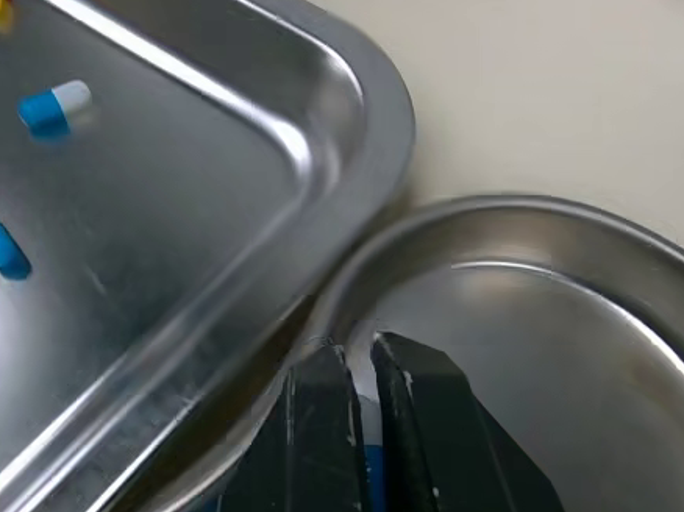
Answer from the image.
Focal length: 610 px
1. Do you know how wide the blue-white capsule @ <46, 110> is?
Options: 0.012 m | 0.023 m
0.012 m
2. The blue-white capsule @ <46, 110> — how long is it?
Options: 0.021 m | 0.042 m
0.021 m
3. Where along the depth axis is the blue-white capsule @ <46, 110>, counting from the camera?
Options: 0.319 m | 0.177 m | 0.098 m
0.177 m
